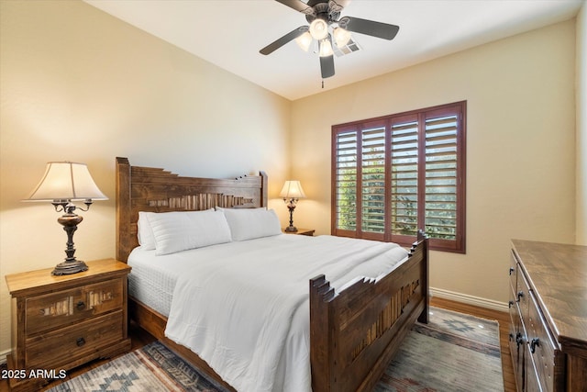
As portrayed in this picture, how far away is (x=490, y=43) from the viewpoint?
283cm

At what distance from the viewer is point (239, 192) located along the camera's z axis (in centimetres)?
353

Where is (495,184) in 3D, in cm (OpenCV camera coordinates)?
(219, -12, 281)

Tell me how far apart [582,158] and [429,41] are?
1.78 metres

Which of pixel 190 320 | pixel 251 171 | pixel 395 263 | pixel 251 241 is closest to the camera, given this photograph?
pixel 190 320

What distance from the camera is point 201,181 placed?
3.08m

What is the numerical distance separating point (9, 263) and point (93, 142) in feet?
3.64

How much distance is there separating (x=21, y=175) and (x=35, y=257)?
64 cm

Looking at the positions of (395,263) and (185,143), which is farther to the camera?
(185,143)

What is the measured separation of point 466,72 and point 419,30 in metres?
0.83

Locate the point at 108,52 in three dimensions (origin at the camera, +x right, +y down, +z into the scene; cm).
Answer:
(-174, -135, 245)

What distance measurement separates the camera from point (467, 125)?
9.73ft

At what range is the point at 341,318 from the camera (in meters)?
1.17

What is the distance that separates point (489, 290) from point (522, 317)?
1748mm

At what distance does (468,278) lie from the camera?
2975 millimetres

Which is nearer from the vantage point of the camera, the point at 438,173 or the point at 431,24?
the point at 431,24

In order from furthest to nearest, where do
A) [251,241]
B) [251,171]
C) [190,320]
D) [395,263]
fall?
[251,171] → [251,241] → [395,263] → [190,320]

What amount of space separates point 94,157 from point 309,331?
2.43 meters

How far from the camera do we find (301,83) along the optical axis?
3.88 m

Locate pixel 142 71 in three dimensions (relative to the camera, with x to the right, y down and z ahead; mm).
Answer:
(-1563, -1292, 2691)

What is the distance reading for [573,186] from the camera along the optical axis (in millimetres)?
2449

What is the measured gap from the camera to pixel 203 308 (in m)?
1.56
